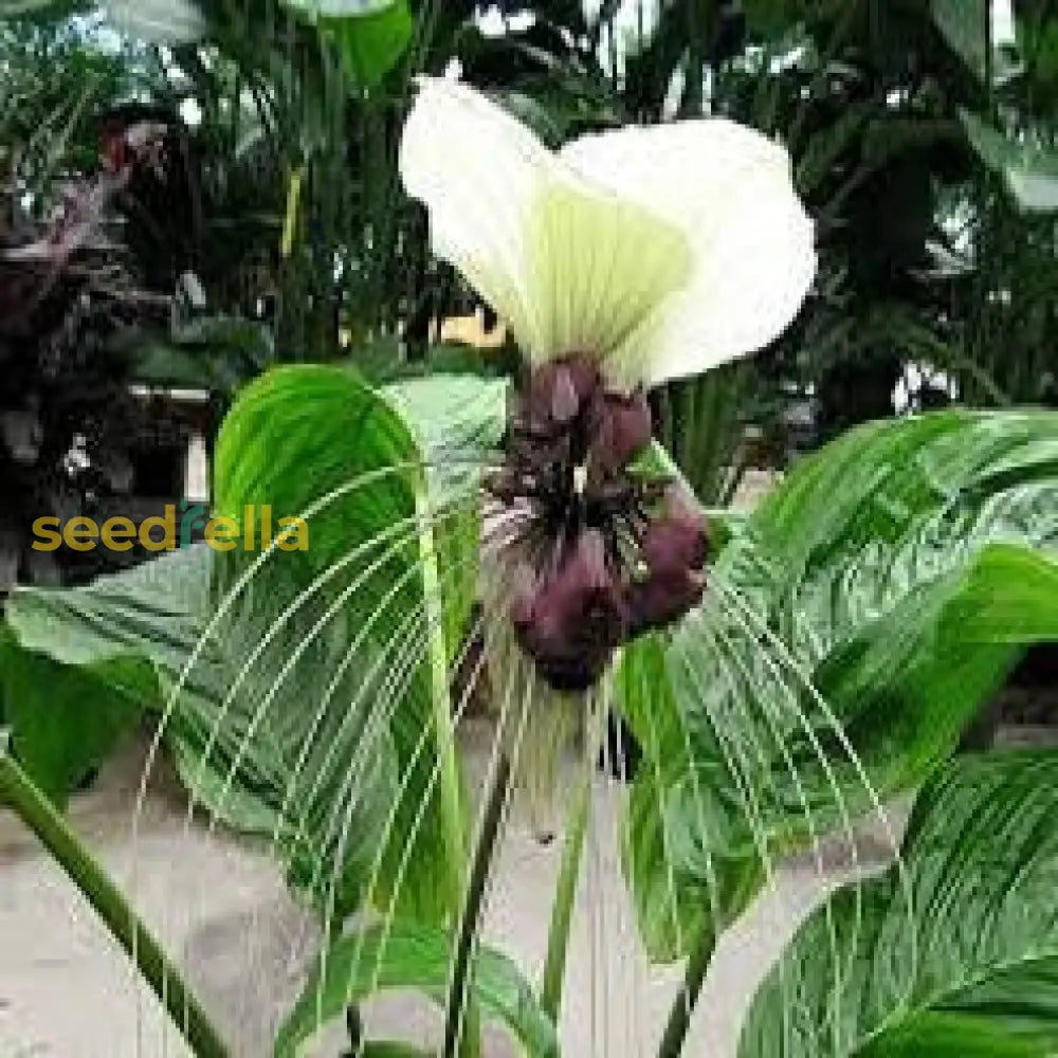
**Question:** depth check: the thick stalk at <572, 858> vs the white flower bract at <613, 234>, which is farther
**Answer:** The thick stalk

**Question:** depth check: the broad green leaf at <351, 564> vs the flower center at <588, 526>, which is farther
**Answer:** The broad green leaf

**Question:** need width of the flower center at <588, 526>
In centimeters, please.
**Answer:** Around 8.8 centimeters

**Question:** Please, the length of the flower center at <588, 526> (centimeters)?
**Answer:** Around 13.6 centimeters

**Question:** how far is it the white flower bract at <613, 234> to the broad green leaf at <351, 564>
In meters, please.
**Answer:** Around 0.555 meters

